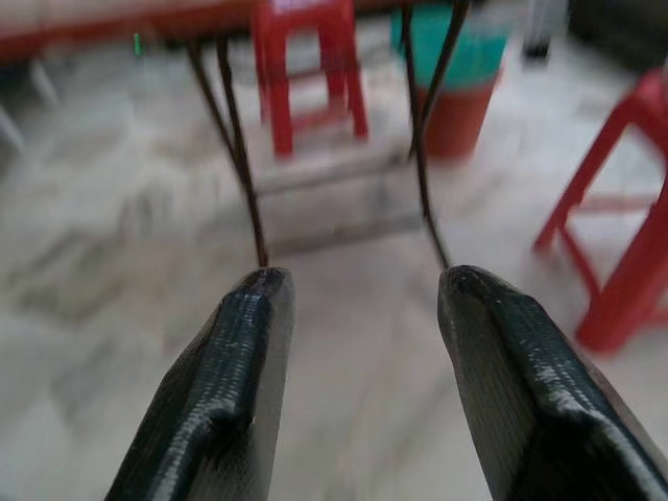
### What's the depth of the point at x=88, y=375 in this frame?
0.931 meters

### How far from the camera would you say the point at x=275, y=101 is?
1.308 meters

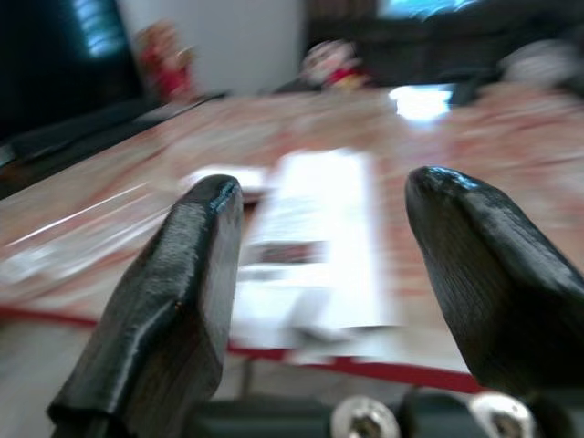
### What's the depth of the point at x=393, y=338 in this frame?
0.226 meters

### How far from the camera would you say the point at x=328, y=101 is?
0.884 meters

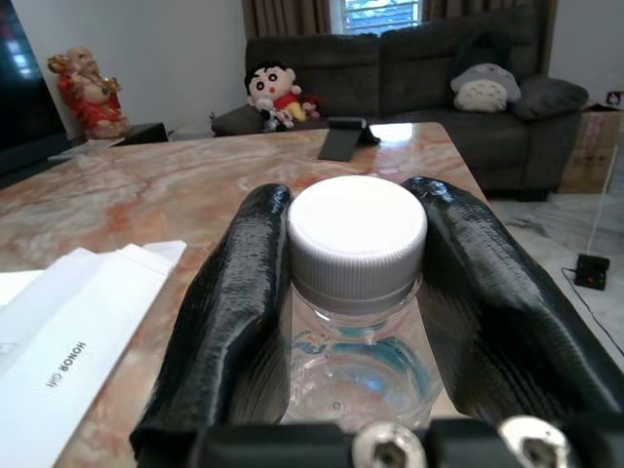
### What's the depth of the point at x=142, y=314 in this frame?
0.343 meters

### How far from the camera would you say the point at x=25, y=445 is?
0.233 meters

